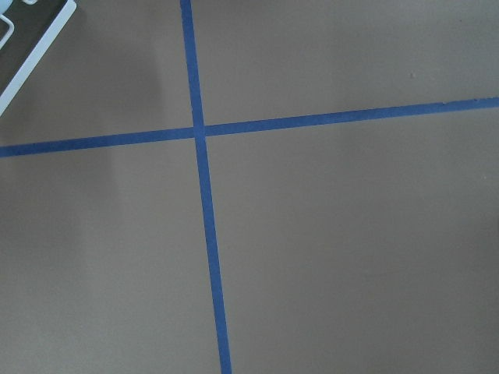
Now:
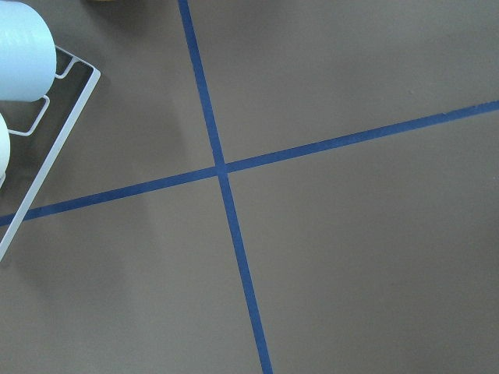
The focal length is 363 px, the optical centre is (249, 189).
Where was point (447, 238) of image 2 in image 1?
[427, 234]
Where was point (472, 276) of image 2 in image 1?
[448, 276]
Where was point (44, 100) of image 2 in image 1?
[7, 25]
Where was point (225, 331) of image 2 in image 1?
[183, 305]
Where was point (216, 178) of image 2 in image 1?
[192, 140]
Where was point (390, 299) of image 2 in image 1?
[360, 291]
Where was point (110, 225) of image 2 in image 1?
[69, 177]
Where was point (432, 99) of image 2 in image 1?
[433, 86]
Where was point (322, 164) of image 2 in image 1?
[309, 140]
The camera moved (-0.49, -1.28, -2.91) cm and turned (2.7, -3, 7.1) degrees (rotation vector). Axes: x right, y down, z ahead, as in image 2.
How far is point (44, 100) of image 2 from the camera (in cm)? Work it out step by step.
Same point in image 1: (7, 25)
Lens distortion: small
Corrected for the turn = (7, 25) rotated by (-2.7, 3, -7.1) degrees = (21, 78)
Disparity in x = 21 - 44 = -23 px
Pixels from centre = 21 - 249 = -228 px
Depth = (focal length * move right - pixels from centre * move ahead) / disparity = (363 * (-0.49) - (-228) * (-2.91)) / (-23) = (-177.87 - 663.48) / (-23) = -841.35 / (-23) = 36.6 cm
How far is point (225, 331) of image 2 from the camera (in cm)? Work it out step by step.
Same point in image 1: (183, 305)
Lens distortion: small
Corrected for the turn = (183, 305) rotated by (-2.7, 3, -7.1) degrees = (217, 329)
Disparity in x = 217 - 225 = -8 px, too small to triangulate
Depth: about 36.7 cm
